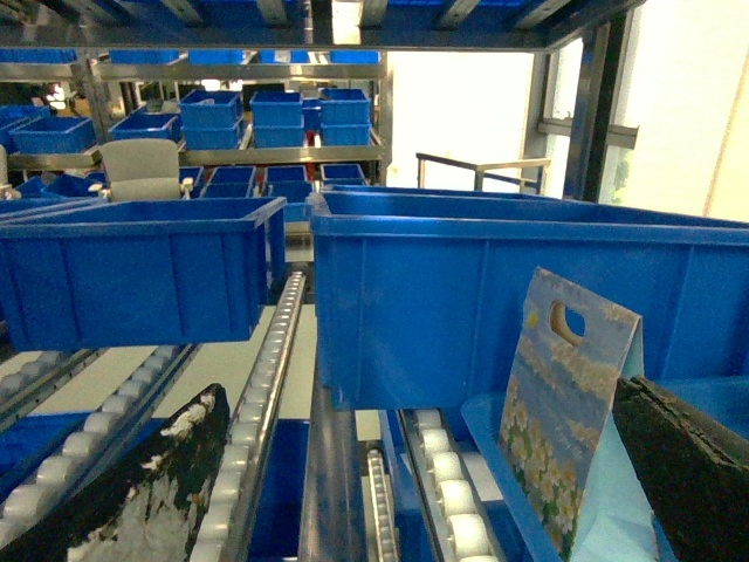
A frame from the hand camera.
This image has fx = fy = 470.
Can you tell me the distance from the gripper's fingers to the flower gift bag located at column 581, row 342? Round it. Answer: 8 in in a straight line.
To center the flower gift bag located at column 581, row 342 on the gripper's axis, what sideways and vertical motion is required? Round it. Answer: It's 4 in right and 4 in down.
